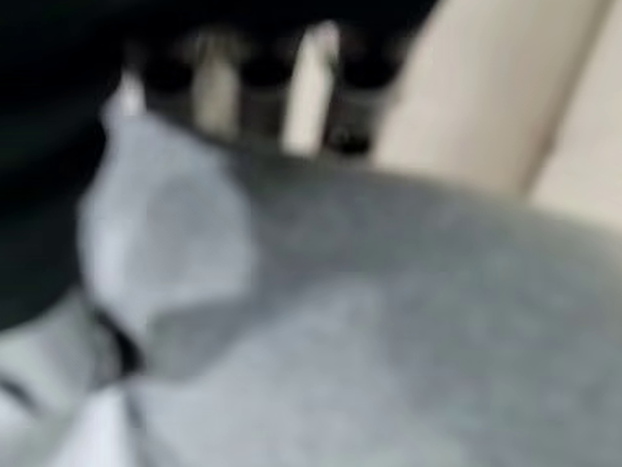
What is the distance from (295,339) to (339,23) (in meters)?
0.056

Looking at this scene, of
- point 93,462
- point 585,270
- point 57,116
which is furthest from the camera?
point 585,270

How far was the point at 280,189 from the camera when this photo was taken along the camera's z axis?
11.2cm

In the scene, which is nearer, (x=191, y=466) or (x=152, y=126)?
(x=191, y=466)

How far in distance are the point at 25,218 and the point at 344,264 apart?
6.3cm

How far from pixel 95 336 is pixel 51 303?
12 millimetres

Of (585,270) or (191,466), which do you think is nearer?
(191,466)

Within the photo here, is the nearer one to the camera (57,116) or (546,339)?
(57,116)

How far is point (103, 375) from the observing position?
0.281ft

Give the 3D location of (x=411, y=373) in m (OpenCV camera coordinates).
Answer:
(0.018, 0.026, 0.096)

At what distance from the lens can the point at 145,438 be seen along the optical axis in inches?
3.17

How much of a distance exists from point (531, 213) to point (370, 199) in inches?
1.31

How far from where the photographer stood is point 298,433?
88mm

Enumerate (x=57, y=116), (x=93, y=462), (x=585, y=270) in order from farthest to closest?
(x=585, y=270), (x=93, y=462), (x=57, y=116)

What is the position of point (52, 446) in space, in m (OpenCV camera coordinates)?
(-0.045, 0.038, 0.083)

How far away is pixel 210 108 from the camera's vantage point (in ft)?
0.429

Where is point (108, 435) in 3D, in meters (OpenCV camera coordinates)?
(-0.034, 0.034, 0.081)

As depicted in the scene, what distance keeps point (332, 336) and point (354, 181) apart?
35mm

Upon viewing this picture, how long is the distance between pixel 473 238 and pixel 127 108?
0.264ft

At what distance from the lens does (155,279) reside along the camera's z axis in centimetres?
10.2

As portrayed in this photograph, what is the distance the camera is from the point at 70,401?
0.084 meters

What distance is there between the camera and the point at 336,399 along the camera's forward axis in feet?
0.304

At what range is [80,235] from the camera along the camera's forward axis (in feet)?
0.232
